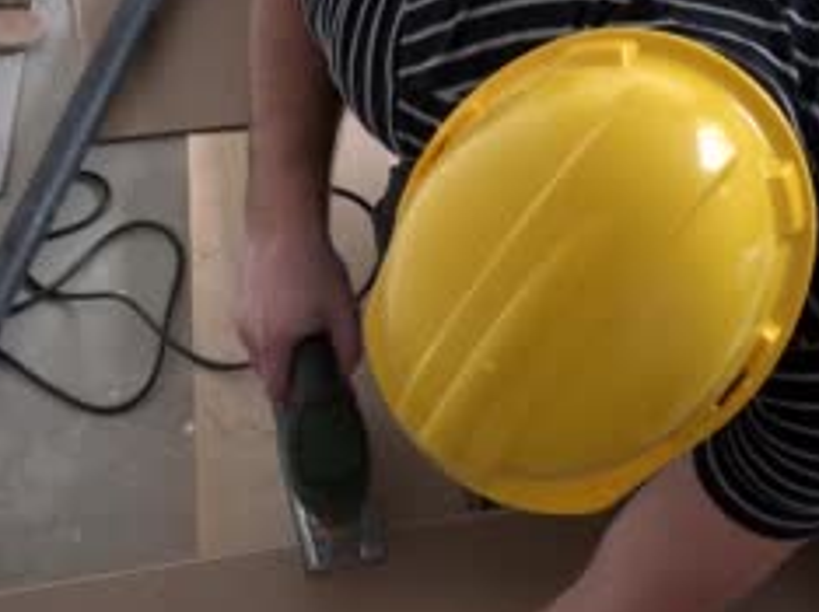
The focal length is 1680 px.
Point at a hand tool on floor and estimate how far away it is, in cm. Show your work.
Position in the image: (327, 463)
Endpoints: (306, 337), (341, 568)
Size in the image = sqrt((341 - 306)^2 + (568 - 337)^2) = 234 px
Real size ≈ 17.9 cm
Distance from the camera = focal length * real size / size in the image = 1680 * 17.9 / 234 = 128.5 cm
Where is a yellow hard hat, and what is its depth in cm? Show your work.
Position in the image: (593, 267)
Endpoints: (456, 480), (726, 61)
Size in the image = sqrt((726 - 456)^2 + (480 - 61)^2) = 498 px
Real size ≈ 24.7 cm
Distance from the camera = focal length * real size / size in the image = 1680 * 24.7 / 498 = 83.3 cm
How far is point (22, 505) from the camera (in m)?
1.542
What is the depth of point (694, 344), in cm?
82.8
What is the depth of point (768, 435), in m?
0.990
